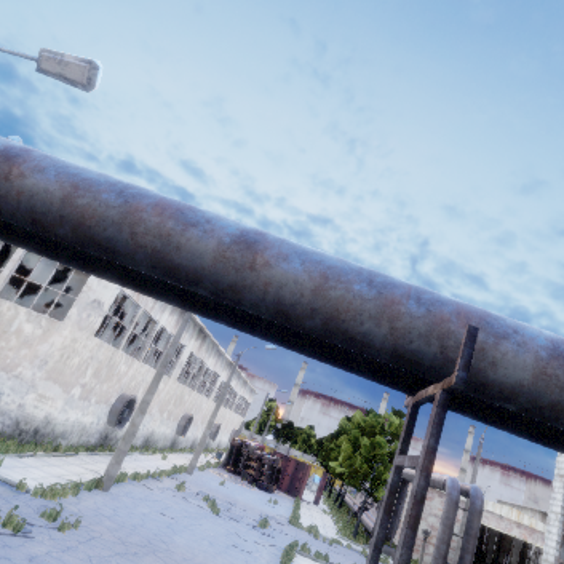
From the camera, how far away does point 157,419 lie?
43.2 m

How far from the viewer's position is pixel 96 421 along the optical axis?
31736 millimetres

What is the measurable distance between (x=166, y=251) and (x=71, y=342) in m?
24.3

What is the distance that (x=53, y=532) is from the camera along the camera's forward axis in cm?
1575

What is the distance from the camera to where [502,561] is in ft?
174

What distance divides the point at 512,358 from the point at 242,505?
34.1 meters

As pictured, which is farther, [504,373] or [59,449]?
[59,449]

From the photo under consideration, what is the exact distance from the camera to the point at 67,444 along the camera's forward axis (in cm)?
2938

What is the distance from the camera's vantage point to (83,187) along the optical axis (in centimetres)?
371

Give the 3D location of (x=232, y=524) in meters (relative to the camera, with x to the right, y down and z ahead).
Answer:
(-2.12, 11.31, 26.93)

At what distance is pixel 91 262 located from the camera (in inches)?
185

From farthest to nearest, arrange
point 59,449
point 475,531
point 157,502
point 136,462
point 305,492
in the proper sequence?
point 305,492 > point 136,462 > point 59,449 > point 157,502 > point 475,531

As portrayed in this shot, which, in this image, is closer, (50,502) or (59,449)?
(50,502)

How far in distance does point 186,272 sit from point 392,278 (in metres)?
1.41

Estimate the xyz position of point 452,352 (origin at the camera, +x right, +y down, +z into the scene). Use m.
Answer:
(1.11, 0.43, 3.28)

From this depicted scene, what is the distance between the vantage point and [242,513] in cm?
3114

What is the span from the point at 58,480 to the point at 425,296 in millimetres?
22234

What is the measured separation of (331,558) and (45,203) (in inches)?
1132

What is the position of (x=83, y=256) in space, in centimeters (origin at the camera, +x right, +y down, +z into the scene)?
(-169, -26, 469)

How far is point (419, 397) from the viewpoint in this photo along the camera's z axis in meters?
4.13

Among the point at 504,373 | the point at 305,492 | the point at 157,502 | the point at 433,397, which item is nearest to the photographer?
the point at 504,373

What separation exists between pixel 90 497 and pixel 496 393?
21065 millimetres

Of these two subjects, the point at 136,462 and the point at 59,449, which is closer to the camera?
the point at 59,449
